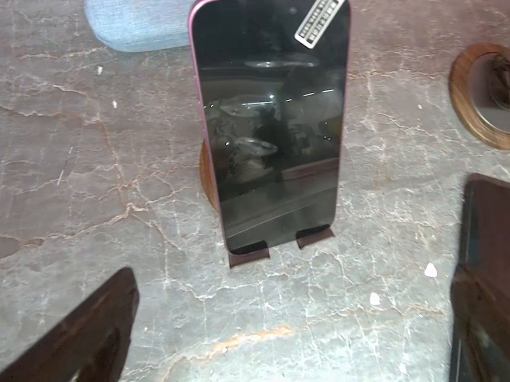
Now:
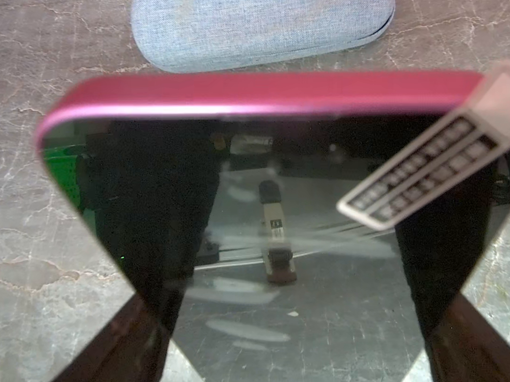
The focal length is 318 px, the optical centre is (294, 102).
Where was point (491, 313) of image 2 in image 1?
[384, 193]
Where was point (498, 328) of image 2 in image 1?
[389, 201]
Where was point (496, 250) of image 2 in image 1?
[381, 152]
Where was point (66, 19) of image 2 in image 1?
[2, 12]
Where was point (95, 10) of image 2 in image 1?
[34, 3]
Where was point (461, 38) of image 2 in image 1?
hidden
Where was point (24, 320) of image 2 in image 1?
out of view
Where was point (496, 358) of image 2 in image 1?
on the gripper
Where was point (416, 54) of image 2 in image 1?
hidden
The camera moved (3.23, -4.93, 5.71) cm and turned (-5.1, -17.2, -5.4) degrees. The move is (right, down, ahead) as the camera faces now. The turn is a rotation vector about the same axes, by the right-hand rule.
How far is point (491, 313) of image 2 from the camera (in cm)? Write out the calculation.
Match in image 1: (384, 193)
Lens distortion: small, but non-square pixels can throw off triangulation
Depth by eye ≈ 16.7 cm
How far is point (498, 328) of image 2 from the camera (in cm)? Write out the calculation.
Match in image 1: (389, 201)
Lens distortion: small, but non-square pixels can throw off triangulation
Depth by eye ≈ 16.5 cm
